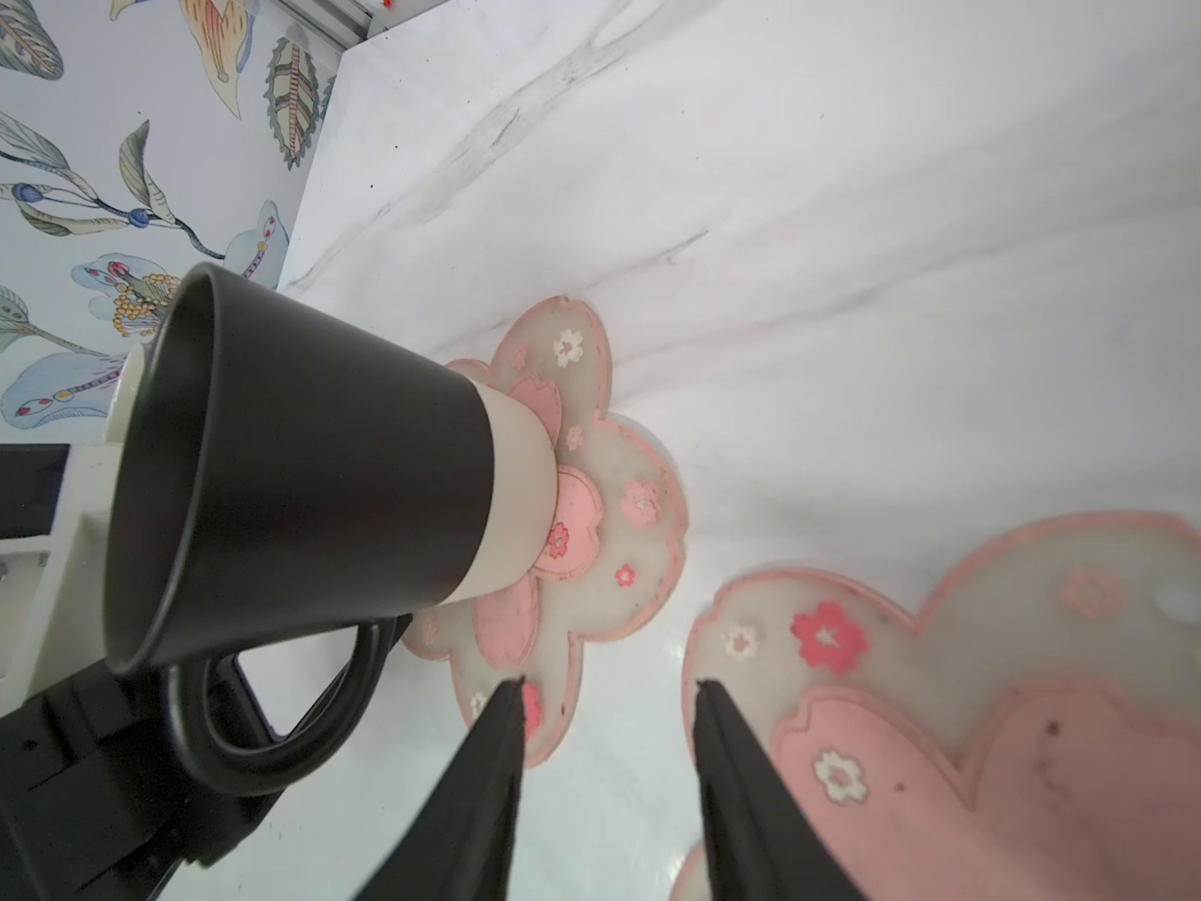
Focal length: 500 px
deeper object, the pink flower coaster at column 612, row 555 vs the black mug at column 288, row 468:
The pink flower coaster
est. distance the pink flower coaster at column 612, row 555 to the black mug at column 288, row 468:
89 mm
